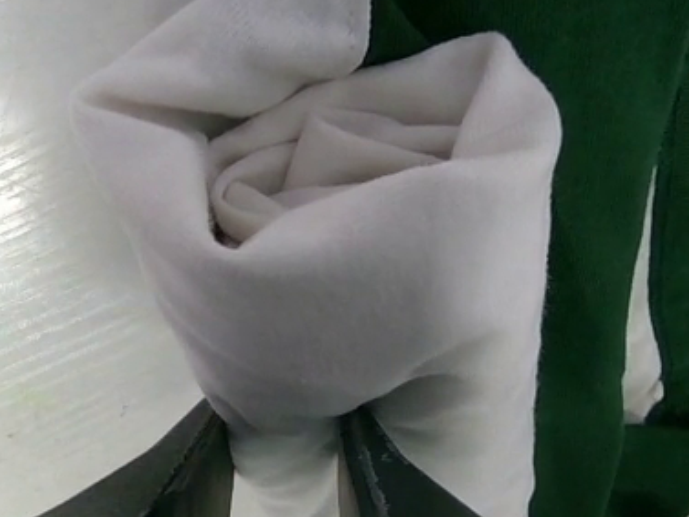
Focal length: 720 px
Is the white shirt at 355,249 less than 7 in away from where the picture was taken? Answer yes or no.
Answer:
Yes.
Quick check: how far is the white shirt at 355,249 from the green shirt at 611,103?
Answer:
About 3 in.
Work out how far point 169,344 is from point 52,490.
Answer:
About 2 in.
How far is point 516,419 from where the picture was taken?
Answer:
About 6 in.
What is the true 3D distance from point 373,77 to point 108,291?
Answer:
About 3 in.
Compute the depth of the green shirt at 611,103 in camera coordinates.
Answer:
About 6 in.
Point 169,344 is how far from the camera?
Answer:
About 6 in.
